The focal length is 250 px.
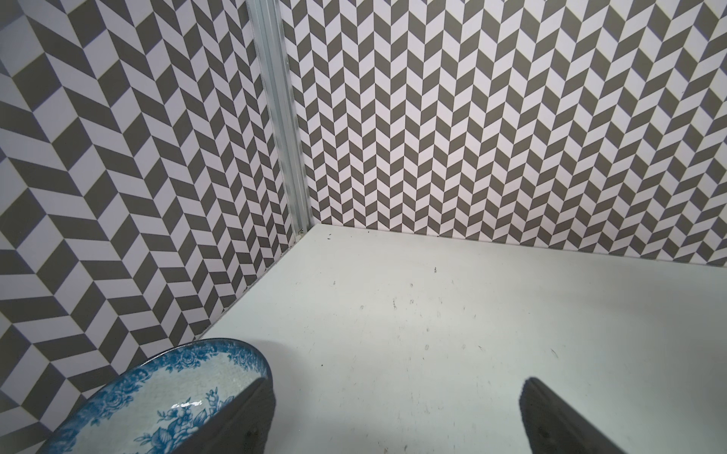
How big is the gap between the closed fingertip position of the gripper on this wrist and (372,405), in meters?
0.173

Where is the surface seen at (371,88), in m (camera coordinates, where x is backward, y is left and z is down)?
(-0.438, 0.012, -0.242)

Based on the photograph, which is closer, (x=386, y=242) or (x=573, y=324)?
(x=573, y=324)

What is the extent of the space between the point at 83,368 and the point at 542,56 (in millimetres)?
643

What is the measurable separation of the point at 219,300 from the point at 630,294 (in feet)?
2.005

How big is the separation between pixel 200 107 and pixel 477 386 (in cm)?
44.8

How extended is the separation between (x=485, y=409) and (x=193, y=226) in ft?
1.285

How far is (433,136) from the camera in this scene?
455mm

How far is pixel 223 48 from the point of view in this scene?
0.348 meters

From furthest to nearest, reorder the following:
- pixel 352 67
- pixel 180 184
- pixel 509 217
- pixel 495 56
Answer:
pixel 509 217 > pixel 352 67 > pixel 495 56 > pixel 180 184

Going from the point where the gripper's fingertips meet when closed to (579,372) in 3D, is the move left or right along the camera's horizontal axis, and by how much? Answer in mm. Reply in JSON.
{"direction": "right", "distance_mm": 210}

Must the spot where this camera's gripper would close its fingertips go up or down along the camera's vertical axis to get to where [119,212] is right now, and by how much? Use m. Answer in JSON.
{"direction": "up", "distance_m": 0.075}

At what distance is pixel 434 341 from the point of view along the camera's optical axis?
301 millimetres

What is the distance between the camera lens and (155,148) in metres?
0.279

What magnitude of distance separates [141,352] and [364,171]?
41.1cm

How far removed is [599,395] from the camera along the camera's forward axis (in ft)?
0.811

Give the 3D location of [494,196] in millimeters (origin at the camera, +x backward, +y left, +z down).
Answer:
(-479, -217, -75)

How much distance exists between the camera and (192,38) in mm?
305

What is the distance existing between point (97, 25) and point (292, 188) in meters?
0.327

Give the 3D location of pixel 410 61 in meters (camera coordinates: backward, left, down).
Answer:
(-0.407, -0.051, -0.266)

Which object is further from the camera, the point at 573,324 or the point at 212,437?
the point at 573,324

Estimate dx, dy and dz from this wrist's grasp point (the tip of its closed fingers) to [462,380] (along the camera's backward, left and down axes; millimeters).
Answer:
(-165, -85, 85)

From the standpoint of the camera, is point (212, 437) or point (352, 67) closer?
point (212, 437)

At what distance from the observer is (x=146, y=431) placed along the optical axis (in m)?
0.215

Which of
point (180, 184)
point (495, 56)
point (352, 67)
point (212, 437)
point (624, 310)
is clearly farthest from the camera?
point (352, 67)

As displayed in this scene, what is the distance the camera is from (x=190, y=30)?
0.302 meters

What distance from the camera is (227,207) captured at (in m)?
0.386
